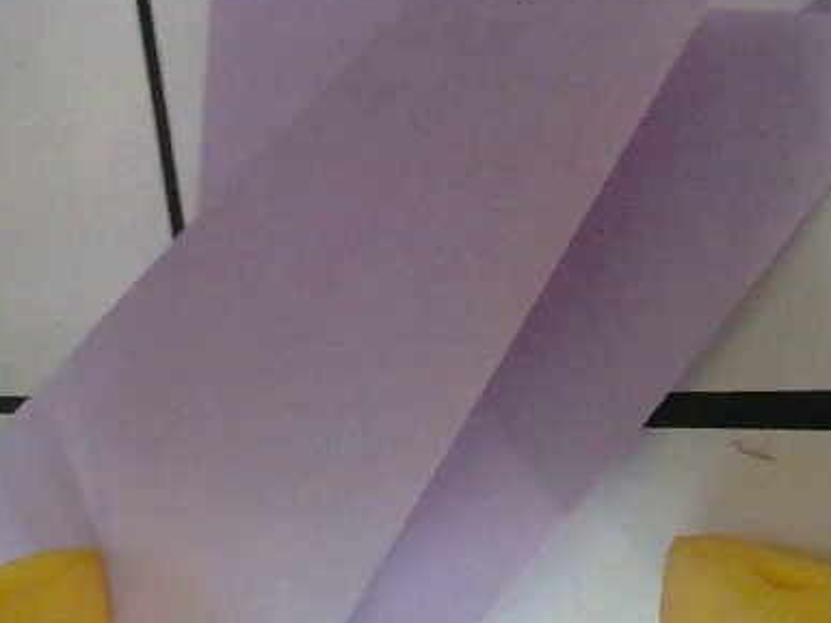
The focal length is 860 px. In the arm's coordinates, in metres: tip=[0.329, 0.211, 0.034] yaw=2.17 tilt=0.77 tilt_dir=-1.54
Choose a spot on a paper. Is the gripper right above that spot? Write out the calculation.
Paper: pixel (449, 332)
Where the gripper would land: (471, 536)
Offset right in the image ≈ 0.000 m
Offset up in the image ≈ 0.027 m
Image right, in the arm's axes = (cos(yaw), sin(yaw)) = (cos(2.17), sin(2.17)) = (-0.564, 0.826)
Image up, in the arm's axes = (-sin(yaw), cos(yaw)) = (-0.826, -0.564)
Move = offset right × image right + offset up × image up = 0.000 × (-0.564, 0.826) + 0.027 × (-0.826, -0.564) = (-0.022, -0.015) m
New position = tip + move = (0.329, 0.211) + (-0.022, -0.015) = (0.307, 0.196) m
Distance to move = √((-0.022)² + (-0.015)²) = 0.027 m
Lined up (within 0.02 m)? 0.027 ≥ 0.02, so no
